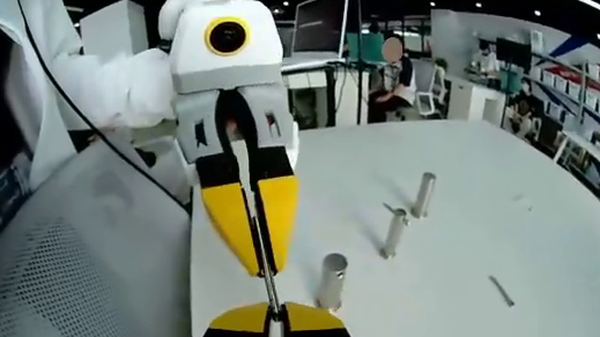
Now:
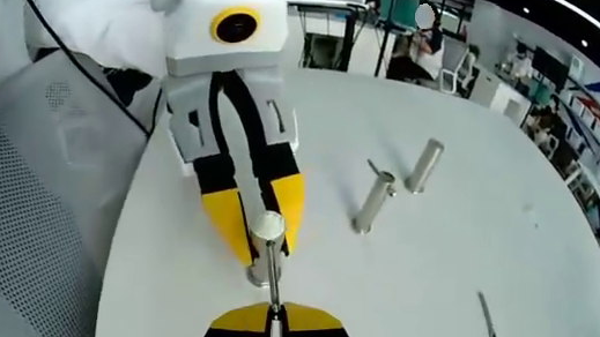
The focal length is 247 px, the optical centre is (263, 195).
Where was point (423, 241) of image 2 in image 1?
[437, 252]
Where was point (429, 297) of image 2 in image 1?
[453, 290]
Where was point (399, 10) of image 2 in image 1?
[367, 49]
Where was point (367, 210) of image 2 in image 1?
[390, 241]
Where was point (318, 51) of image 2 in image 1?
[300, 102]
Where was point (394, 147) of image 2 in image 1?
[396, 185]
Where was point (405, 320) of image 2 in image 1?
[439, 311]
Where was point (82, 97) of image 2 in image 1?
[128, 183]
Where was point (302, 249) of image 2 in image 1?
[349, 282]
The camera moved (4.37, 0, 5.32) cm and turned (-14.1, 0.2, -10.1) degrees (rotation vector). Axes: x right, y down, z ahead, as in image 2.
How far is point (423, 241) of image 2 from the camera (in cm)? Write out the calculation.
In image 1: (437, 252)
Lens distortion: too large to triangulate
Depth ≈ 19.8 cm
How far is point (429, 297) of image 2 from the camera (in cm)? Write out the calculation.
In image 1: (453, 290)
Lens distortion: too large to triangulate
Depth ≈ 16.0 cm
